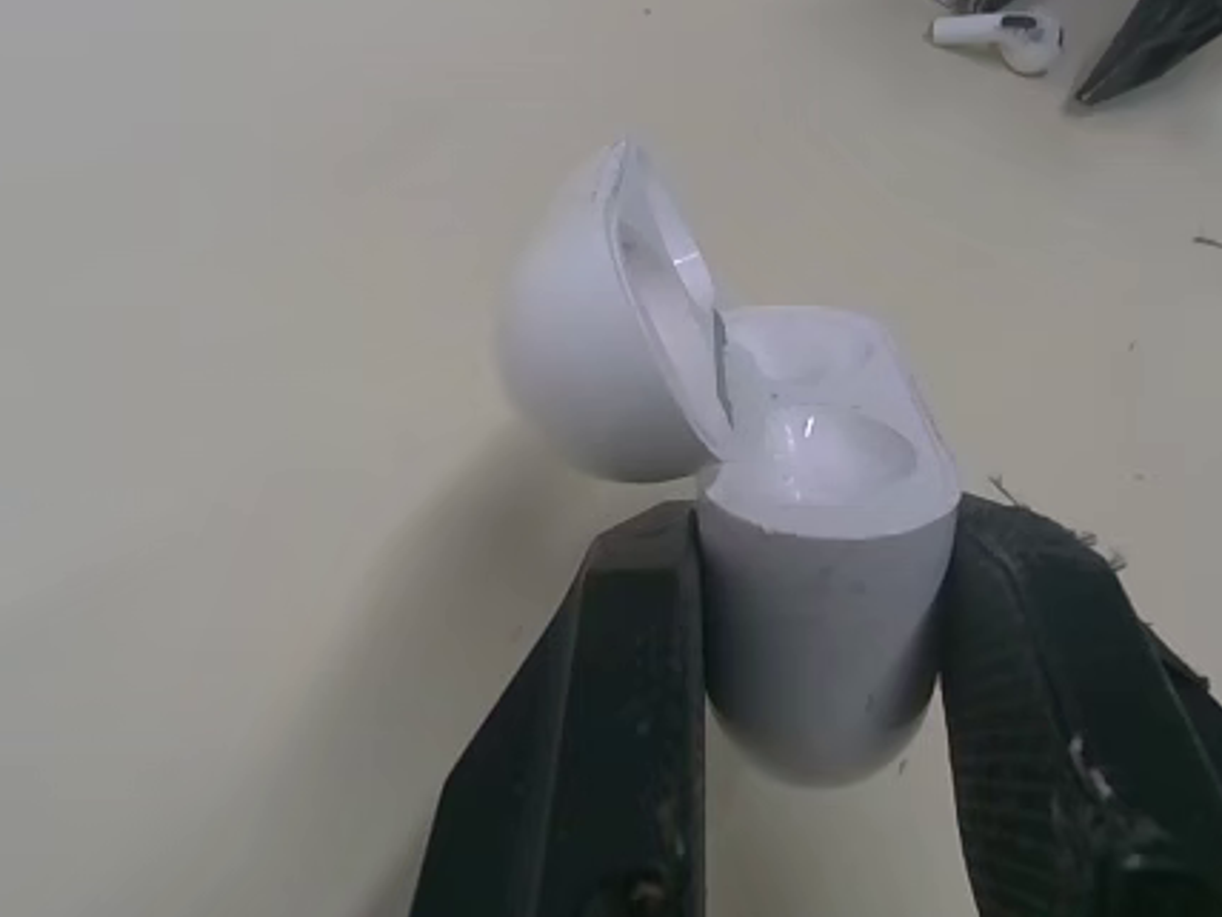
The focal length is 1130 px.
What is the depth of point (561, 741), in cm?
6.6
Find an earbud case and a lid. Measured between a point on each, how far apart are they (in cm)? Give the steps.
Earbud case: at (795, 415), depth ≈ 9.3 cm
Lid: at (609, 327), depth ≈ 8.7 cm
Gap in the image plane ≈ 1.6 cm
Depth gap = 9.3 − 8.7 = 0.6 cm
Straight-line distance = √(gap in the image plane² + depth gap²) = √(1.6² + 0.6²) = 1.7 cm
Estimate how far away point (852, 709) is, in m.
0.087
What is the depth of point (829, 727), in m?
0.088
